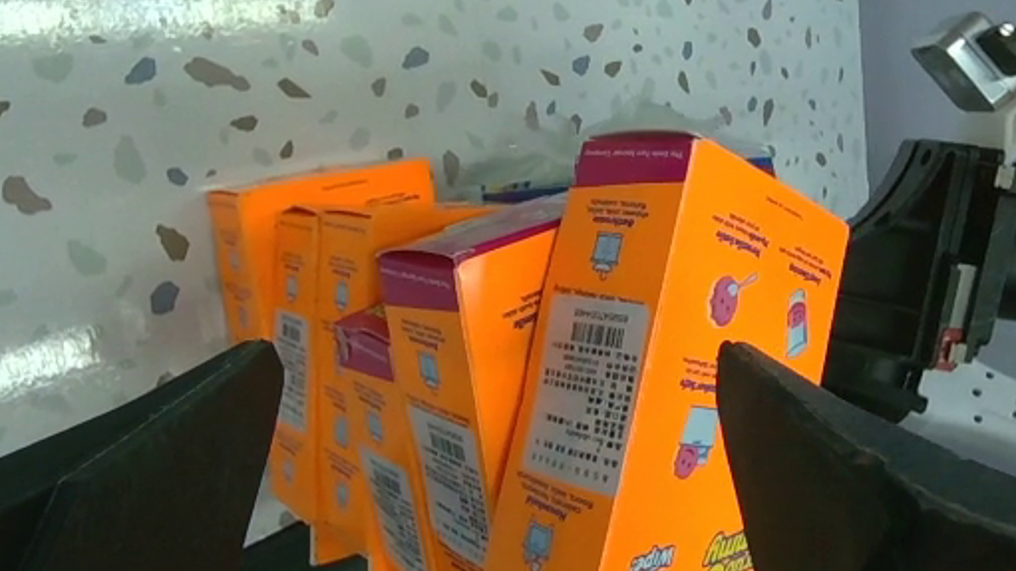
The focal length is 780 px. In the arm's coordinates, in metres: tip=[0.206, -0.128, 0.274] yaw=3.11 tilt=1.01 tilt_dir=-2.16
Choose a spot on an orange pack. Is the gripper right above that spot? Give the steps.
Orange pack: at (686, 251)
Where the gripper would land: (127, 257)
Gap right in the image ≈ 0.077 m
Gap up in the image ≈ 0.015 m
Image right, in the arm's axes = (cos(yaw), sin(yaw)) = (cos(3.11), sin(3.11)) = (-1.000, 0.032)
Image up, in the arm's axes = (-sin(yaw), cos(yaw)) = (-0.032, -1.000)
Move = gap right × image right + gap up × image up = 0.077 × (-1.000, 0.032) + 0.015 × (-0.032, -1.000) = (-0.077, -0.013) m
Target = tip + move = (0.206, -0.128) + (-0.077, -0.013) = (0.129, -0.141) m
Distance to move = √((-0.077)² + (-0.013)²) = 0.078 m
Lined up (within 0.02 m)? 0.078 ≥ 0.02, so no
